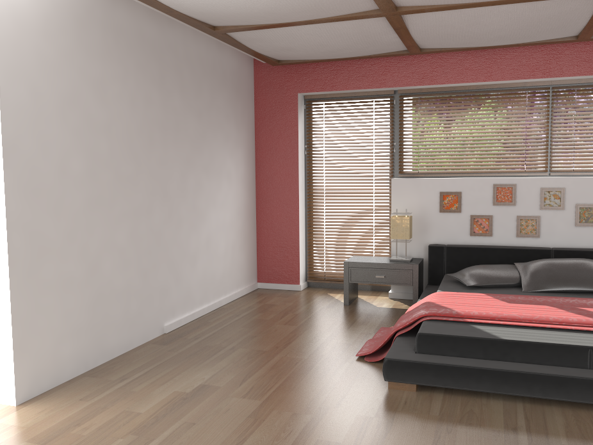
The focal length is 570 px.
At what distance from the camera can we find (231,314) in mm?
5128

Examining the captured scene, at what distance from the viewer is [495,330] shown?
3389 mm

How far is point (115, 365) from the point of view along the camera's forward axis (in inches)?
148

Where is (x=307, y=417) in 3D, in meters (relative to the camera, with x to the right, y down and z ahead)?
(0.05, 1.01, 2.93)

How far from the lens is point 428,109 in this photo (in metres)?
5.73

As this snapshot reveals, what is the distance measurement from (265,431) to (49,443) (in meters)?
1.02

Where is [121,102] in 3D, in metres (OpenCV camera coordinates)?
(-1.22, -0.84, 3.94)

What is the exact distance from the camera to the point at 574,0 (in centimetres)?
377

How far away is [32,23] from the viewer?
3.17 meters

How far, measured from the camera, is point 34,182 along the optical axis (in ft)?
10.5

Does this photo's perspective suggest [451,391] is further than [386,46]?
No

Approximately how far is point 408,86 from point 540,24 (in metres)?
1.57

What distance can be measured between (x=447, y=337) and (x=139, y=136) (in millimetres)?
2547

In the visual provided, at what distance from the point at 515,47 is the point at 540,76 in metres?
0.36

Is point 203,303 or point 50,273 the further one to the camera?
point 203,303

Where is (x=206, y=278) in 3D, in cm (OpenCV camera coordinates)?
(-82, 51, 517)

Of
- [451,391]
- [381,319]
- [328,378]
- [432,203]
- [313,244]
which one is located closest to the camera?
[451,391]

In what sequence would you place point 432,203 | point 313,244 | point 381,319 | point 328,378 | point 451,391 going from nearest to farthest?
point 451,391 < point 328,378 < point 381,319 < point 432,203 < point 313,244

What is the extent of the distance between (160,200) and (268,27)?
1.57m

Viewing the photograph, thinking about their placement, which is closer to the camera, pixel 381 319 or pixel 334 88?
pixel 381 319

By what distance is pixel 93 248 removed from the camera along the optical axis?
368cm

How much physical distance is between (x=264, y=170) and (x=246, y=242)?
0.81m

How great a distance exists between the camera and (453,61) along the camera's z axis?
5.44m
